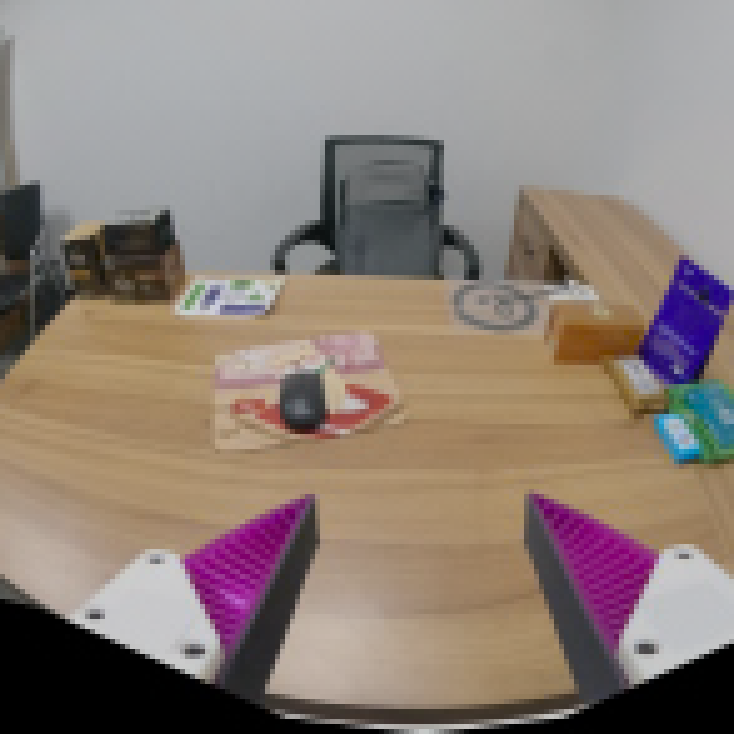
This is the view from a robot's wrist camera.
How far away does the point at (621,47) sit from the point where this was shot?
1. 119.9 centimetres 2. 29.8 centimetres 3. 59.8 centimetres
1.
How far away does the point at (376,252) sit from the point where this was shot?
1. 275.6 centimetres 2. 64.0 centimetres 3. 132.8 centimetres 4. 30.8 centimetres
3.
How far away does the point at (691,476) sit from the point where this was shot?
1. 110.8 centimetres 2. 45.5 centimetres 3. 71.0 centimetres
2.
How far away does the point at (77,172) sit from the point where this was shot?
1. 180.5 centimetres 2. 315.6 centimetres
1.
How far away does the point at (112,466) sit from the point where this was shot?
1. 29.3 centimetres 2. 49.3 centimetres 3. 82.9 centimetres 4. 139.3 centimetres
2.
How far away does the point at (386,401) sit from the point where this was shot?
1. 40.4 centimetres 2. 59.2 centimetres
2.
